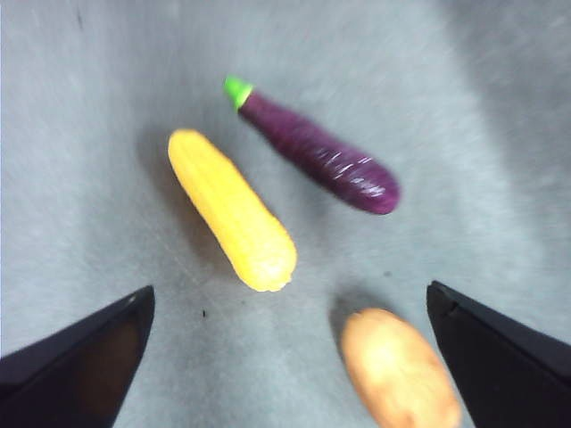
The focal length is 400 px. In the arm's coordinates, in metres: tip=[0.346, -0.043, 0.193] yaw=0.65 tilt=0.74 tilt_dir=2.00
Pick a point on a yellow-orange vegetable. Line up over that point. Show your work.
Yellow-orange vegetable: at (259, 247)
Going straight down, the gripper lands at: (246, 336)
Offset right in the picture ≈ 0.003 m
Offset up in the picture ≈ 0.055 m
Picture right, in the arm's axes = (cos(yaw), sin(yaw)) = (cos(0.65), sin(0.65)) = (0.796, 0.605)
Picture up, in the arm's axes = (-sin(yaw), cos(yaw)) = (-0.605, 0.796)
Move = offset right × picture right + offset up × picture up = 0.003 × (0.796, 0.605) + 0.055 × (-0.605, 0.796) = (-0.031, 0.046) m
New position = tip + move = (0.346, -0.043) + (-0.031, 0.046) = (0.315, 0.003) m
Distance to move = √((-0.031)² + 0.046²) = 0.055 m
Lined up before moving (within 0.02 m)? 0.055 ≥ 0.02, so no
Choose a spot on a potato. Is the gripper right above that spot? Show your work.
Potato: at (399, 378)
Going straight down, the gripper lands at: (246, 336)
Offset right in the picture ≈ 0.090 m
Offset up in the picture ≈ -0.027 m
Picture right, in the arm's axes = (cos(yaw), sin(yaw)) = (cos(0.65), sin(0.65)) = (0.796, 0.605)
Picture up, in the arm's axes = (-sin(yaw), cos(yaw)) = (-0.605, 0.796)
Move = offset right × picture right + offset up × picture up = 0.090 × (0.796, 0.605) + (-0.027) × (-0.605, 0.796) = (0.088, 0.033) m
New position = tip + move = (0.346, -0.043) + (0.088, 0.033) = (0.434, -0.010) m
Distance to move = √(0.088² + 0.033²) = 0.094 m
Lined up (within 0.02 m)? 0.094 ≥ 0.02, so no
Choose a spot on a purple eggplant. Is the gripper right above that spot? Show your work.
Purple eggplant: at (337, 165)
Going straight down, the gripper lands at: (246, 336)
Offset right in the picture ≈ 0.061 m
Offset up in the picture ≈ 0.123 m
Picture right, in the arm's axes = (cos(yaw), sin(yaw)) = (cos(0.65), sin(0.65)) = (0.796, 0.605)
Picture up, in the arm's axes = (-sin(yaw), cos(yaw)) = (-0.605, 0.796)
Move = offset right × picture right + offset up × picture up = 0.061 × (0.796, 0.605) + 0.123 × (-0.605, 0.796) = (-0.026, 0.135) m
New position = tip + move = (0.346, -0.043) + (-0.026, 0.135) = (0.320, 0.092) m
Distance to move = √((-0.026)² + 0.135²) = 0.137 m
Lined up (within 0.02 m)? 0.137 ≥ 0.02, so no
